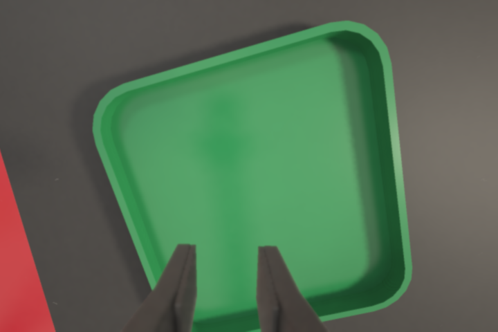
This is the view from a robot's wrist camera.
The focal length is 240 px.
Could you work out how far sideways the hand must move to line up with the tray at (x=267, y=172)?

3.3 cm to the right

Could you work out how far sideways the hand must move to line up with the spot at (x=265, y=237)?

3.4 cm to the right

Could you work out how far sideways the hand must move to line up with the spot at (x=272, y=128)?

3.5 cm to the right

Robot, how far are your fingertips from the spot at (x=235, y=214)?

about 11.8 cm

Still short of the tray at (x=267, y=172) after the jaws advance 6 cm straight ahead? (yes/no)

yes

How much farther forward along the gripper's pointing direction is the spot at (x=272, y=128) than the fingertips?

about 11.5 cm

